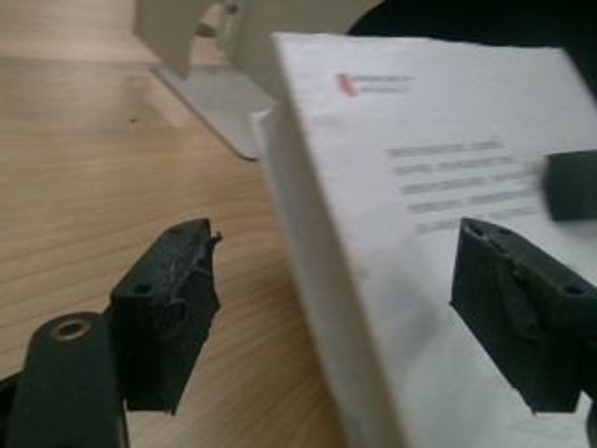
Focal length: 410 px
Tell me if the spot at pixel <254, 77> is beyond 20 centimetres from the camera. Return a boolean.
true
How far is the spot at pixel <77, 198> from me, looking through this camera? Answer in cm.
19.5 centimetres
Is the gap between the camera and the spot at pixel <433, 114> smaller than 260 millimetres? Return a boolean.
true
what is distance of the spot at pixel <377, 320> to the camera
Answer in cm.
11.8 centimetres
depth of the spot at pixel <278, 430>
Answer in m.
0.151 metres
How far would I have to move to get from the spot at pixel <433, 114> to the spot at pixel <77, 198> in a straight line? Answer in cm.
16.8 centimetres
